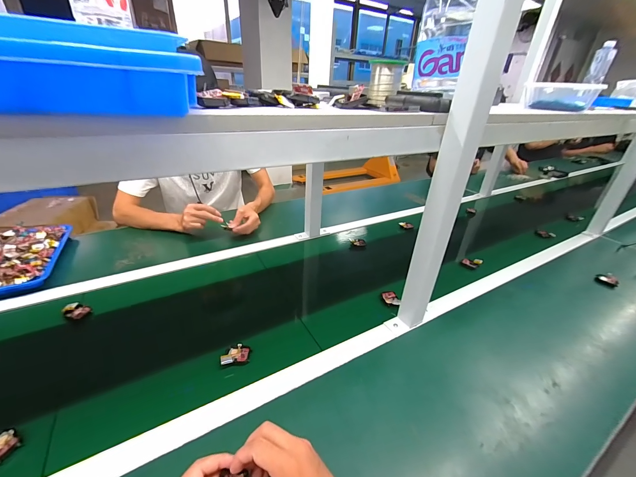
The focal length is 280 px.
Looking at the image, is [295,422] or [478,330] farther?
[478,330]

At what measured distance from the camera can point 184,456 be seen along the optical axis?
370 mm

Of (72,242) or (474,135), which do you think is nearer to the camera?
(474,135)

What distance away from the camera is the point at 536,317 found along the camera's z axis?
0.619m

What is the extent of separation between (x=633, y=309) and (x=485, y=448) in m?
0.580

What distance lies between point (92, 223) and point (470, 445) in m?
2.517

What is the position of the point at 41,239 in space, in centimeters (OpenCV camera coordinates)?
(-73.0, 0.2, 73.5)

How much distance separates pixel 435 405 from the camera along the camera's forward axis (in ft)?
1.481

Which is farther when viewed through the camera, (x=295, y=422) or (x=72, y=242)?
(x=72, y=242)

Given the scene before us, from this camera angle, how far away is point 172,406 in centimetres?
46.8

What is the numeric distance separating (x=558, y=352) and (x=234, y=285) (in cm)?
115.7

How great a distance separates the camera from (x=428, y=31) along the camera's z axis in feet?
1.409

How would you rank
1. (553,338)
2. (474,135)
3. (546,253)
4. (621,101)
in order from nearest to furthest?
(474,135)
(553,338)
(546,253)
(621,101)

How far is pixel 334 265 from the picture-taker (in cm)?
94.6

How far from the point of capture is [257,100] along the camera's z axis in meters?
0.342

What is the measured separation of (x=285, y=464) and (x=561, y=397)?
47.0 centimetres

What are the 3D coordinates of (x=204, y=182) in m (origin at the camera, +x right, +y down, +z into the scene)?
(-0.412, -0.204, 1.014)

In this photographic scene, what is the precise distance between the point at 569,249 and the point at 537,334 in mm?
432

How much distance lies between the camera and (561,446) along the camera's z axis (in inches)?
15.59

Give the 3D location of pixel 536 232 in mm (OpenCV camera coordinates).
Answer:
(733, -20, 936)

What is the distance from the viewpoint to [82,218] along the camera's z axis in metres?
1.926

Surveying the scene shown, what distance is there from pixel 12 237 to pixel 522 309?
4.209 ft

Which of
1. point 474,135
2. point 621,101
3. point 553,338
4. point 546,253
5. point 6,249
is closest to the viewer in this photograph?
point 474,135
